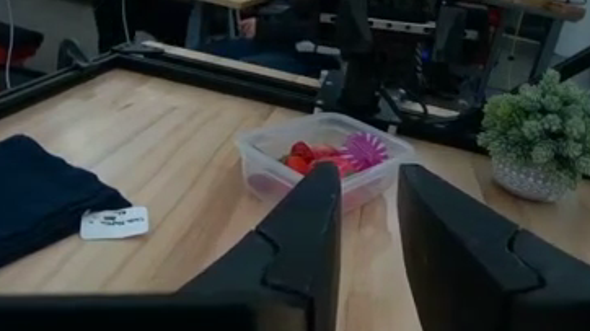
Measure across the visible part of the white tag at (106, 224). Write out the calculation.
Physical size ≈ 5.0 cm
Endpoints: (81, 228), (147, 220)
Apparent size = sqrt((147 - 81)^2 + (228 - 220)^2) = 66 px
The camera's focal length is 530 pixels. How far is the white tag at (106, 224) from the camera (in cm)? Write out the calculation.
Distance = focal length * physical size / apparent size = 530 * 5.0 / 66 = 40.2 cm
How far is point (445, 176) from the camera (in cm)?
66.0
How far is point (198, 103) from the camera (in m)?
0.725
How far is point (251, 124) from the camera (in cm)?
68.6
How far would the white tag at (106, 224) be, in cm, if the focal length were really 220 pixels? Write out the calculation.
Distance = focal length * physical size / apparent size = 220 * 5.0 / 66 = 16.7 cm
